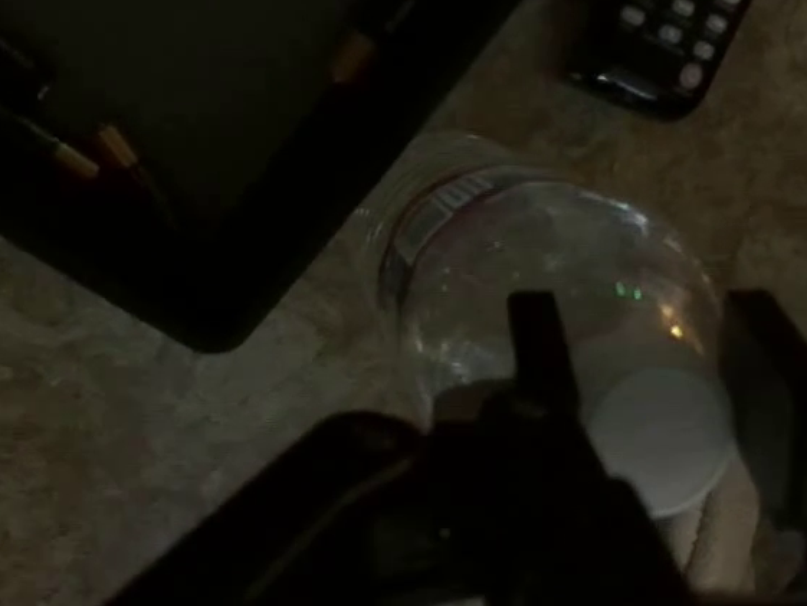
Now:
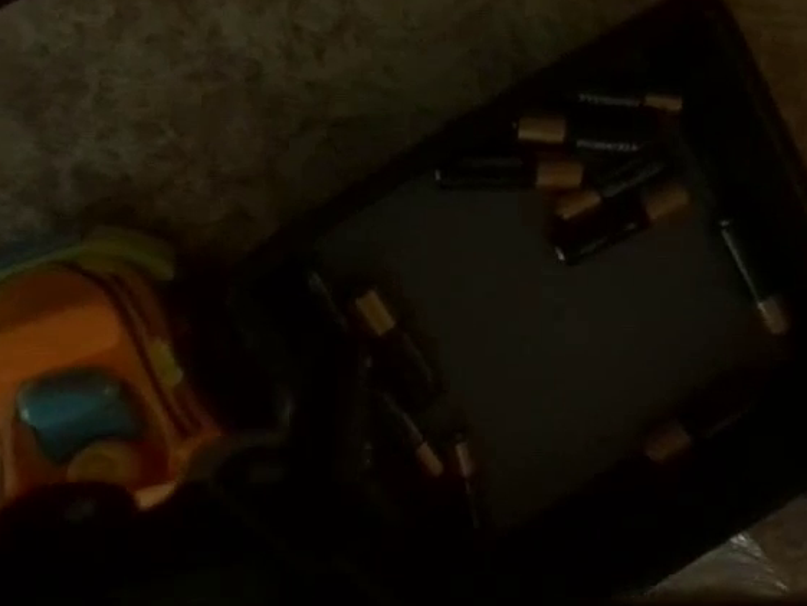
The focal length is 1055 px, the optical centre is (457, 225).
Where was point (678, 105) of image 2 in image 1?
out of view
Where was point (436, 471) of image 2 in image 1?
[91, 171]
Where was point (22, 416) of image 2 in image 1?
out of view
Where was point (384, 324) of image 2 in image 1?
out of view
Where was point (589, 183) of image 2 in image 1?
out of view
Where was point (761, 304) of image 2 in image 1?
out of view
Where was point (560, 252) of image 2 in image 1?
out of view
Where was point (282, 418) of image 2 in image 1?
out of view
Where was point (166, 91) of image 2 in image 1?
out of view
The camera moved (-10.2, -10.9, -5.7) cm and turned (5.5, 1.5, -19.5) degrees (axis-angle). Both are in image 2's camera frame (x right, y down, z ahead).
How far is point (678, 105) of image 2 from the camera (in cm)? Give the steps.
Match in image 1: out of view, so can't triangulate
Depth by eye ≈ 34.6 cm
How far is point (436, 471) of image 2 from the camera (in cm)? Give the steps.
Match in image 1: (91, 171)
Lens distortion: small
With the camera's turn undone = (91, 171) rotated by (-5.5, -1.5, 19.5) degrees = (85, 146)
Shift in x = 85 - 436 = -351 px
Pixels from centre = 85 - 457 = -372 px
Depth = (focal length * move right - pixels from centre * move ahead) / shift = (1055 * (-10.2) - (-372) * (-5.7)) / (-351) = (-10761 - 2120.4) / (-351) = -12881.4 / (-351) = 36.7 cm
